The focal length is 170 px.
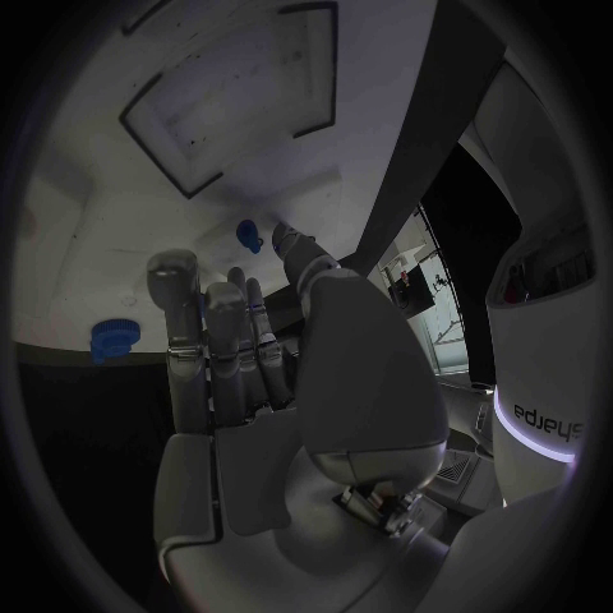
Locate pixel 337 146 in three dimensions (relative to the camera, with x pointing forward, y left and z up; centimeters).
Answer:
(8.5, -2.1, 7.7)

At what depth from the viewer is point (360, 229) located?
0.643ft

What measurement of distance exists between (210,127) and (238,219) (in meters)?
0.055

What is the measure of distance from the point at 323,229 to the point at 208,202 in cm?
10.0

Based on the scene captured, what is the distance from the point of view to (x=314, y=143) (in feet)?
0.260

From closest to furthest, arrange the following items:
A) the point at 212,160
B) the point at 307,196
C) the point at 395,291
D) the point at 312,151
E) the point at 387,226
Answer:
the point at 212,160, the point at 312,151, the point at 307,196, the point at 387,226, the point at 395,291

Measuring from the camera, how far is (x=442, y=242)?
35.81 inches

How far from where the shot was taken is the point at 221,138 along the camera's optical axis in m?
0.055

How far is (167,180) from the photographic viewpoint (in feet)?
0.203

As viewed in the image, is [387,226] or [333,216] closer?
[333,216]

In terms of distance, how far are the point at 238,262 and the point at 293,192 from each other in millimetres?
70

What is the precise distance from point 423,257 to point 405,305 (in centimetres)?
108.8

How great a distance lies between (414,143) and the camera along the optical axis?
9.6 cm

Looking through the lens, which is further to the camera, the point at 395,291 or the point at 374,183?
the point at 395,291

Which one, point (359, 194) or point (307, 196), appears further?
point (359, 194)

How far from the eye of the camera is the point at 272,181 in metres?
0.093

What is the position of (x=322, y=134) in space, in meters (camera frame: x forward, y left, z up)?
(0.075, -0.011, 0.075)

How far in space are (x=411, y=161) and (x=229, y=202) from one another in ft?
0.507

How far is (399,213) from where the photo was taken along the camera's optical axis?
19.8 cm

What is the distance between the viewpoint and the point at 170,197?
2.69 inches

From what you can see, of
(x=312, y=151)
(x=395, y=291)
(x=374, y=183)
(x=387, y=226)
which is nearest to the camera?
(x=312, y=151)

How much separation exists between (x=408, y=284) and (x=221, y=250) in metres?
1.751

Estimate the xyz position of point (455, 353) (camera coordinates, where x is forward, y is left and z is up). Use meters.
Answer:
(2.517, -2.998, -0.743)
